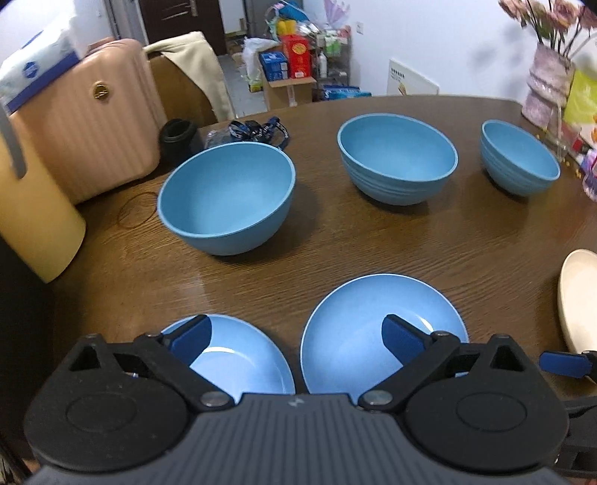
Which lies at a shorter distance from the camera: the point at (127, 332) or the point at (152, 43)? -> the point at (127, 332)
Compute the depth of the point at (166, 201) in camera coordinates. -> 0.278 metres
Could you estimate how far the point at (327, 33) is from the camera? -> 1.438 metres
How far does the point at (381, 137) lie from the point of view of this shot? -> 0.354 metres
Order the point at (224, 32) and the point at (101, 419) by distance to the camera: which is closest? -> the point at (101, 419)
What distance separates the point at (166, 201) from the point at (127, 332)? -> 0.152 metres
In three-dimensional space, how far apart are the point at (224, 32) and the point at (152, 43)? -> 1.142 metres
